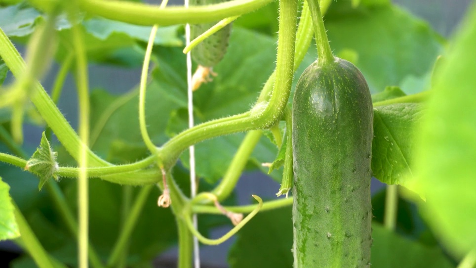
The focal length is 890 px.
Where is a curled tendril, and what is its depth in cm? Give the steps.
Location: (228, 233)
Endpoints: (197, 238), (263, 204)
Size in the image = sqrt((263 - 197)^2 + (238 - 204)^2) = 74 px
Actual size: about 3.2 cm
Distance = focal length * actual size / size in the image = 890 * 3.2 / 74 = 38.5 cm
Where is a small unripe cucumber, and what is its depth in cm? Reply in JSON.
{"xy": [332, 197], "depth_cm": 34.0}
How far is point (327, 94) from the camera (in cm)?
33.2
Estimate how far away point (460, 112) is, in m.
0.233
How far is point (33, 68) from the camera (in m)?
0.238
